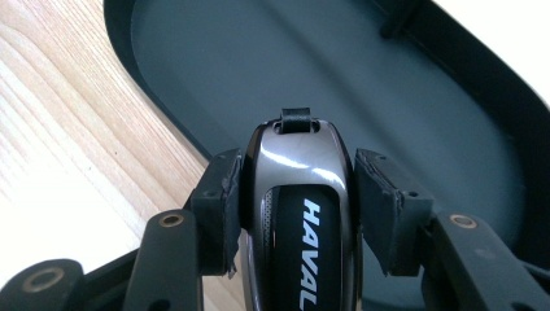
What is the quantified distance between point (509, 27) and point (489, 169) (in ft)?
0.334

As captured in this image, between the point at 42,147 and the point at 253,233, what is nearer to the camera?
the point at 253,233

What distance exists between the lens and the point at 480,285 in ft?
0.160

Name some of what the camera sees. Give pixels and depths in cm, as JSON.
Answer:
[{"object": "black tray", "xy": [195, 58], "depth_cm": 18.6}, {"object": "HAVAL key fob", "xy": [295, 195], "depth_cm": 8.9}]

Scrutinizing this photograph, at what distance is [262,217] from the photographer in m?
0.088

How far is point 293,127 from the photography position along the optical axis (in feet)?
0.332

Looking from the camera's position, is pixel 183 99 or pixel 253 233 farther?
pixel 183 99

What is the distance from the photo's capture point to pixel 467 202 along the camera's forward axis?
0.561 ft

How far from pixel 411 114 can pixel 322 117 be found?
0.058m

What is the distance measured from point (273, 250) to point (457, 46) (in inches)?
6.67

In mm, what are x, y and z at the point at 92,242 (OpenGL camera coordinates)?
(-109, -52, -168)

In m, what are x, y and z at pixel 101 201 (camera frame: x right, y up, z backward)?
(-0.106, -0.028, -0.172)

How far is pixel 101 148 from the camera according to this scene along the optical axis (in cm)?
17.7

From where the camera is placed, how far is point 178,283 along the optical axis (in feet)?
0.167

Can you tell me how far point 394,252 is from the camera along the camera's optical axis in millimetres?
73

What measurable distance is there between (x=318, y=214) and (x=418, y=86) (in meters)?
0.141

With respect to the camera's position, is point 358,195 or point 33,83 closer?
point 358,195

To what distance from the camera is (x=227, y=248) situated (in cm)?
7.7
